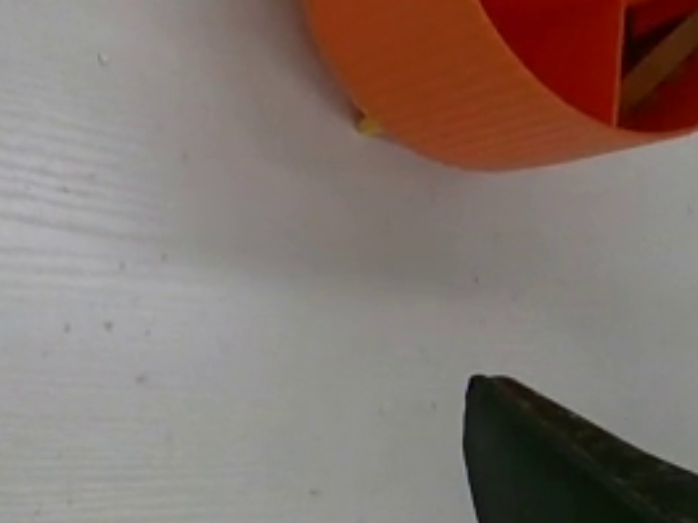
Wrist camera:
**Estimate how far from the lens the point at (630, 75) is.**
Estimated at 349mm.

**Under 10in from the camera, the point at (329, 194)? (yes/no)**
no

